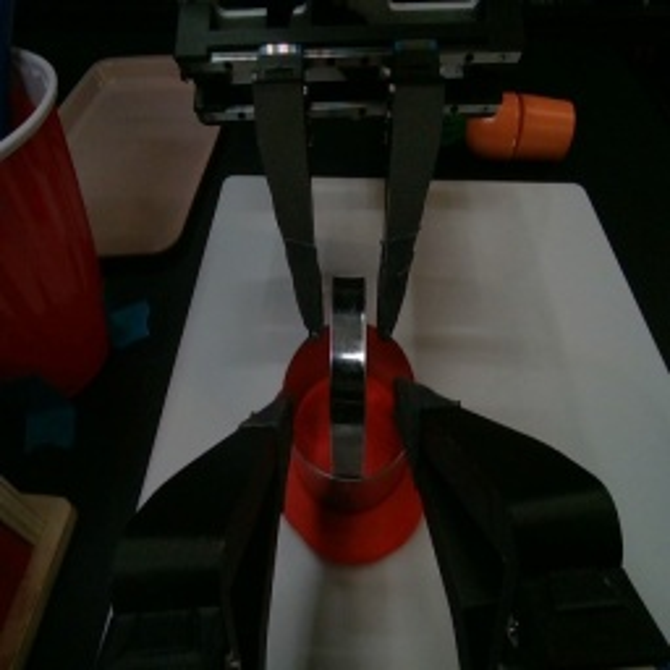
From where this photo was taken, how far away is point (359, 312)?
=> 13.0 cm.
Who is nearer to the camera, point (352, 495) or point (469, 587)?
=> It's point (469, 587).
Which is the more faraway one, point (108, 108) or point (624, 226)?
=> Farther: point (108, 108)
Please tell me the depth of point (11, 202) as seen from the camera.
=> 14.9 cm from the camera.
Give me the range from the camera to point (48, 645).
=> The camera is 15.9 cm from point (48, 645).
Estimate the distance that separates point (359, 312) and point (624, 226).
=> I'd say 24.5 cm.
